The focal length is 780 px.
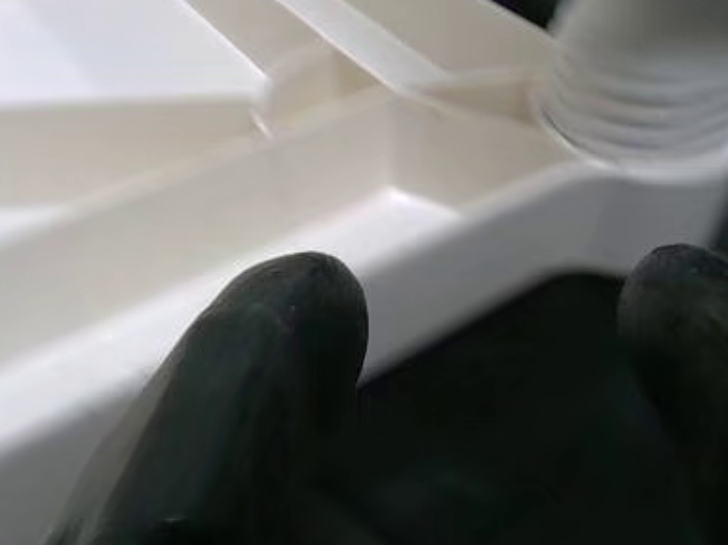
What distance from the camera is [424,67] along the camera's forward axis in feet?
0.78

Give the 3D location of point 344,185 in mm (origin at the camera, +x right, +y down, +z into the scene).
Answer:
(-5, -22, 194)

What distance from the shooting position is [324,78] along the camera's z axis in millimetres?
221

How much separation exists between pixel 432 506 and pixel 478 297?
2.00 inches

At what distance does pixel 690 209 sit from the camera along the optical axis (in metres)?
0.18

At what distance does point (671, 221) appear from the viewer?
0.18m

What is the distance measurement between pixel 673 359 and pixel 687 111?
0.325ft

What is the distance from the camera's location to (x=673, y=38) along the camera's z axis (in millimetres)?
149

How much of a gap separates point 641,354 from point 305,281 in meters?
0.04

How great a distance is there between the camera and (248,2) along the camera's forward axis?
0.846ft

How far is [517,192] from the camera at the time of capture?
6.73 inches

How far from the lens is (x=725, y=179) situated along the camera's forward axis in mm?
177

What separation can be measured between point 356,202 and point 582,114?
61mm

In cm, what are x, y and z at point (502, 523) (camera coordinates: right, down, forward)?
(2.9, 5.2, 16.0)

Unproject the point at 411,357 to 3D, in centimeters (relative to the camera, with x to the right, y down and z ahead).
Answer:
(1.2, 2.1, 19.0)

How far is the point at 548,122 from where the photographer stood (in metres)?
0.18
